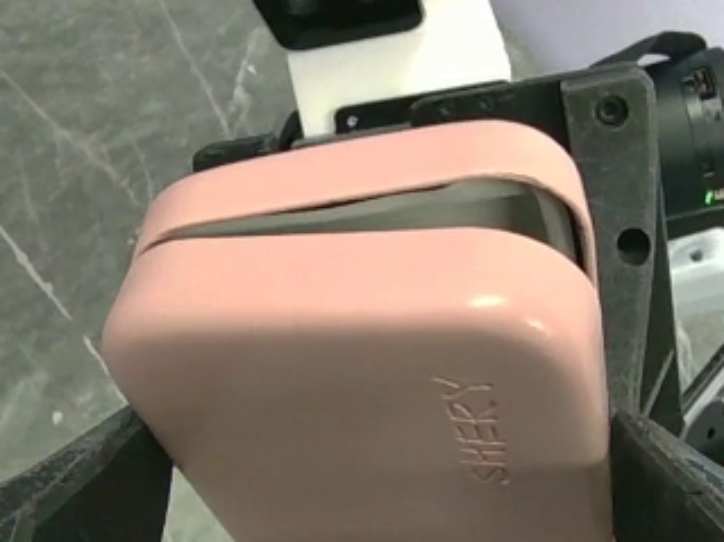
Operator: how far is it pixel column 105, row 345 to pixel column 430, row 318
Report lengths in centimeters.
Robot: 4.7
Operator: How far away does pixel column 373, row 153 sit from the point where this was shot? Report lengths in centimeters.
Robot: 13.1
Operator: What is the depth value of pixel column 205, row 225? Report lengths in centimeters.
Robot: 13.1
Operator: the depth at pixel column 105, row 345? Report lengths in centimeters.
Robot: 12.6
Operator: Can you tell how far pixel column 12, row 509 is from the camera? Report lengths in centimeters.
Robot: 9.7
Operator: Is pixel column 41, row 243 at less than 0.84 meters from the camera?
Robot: Yep
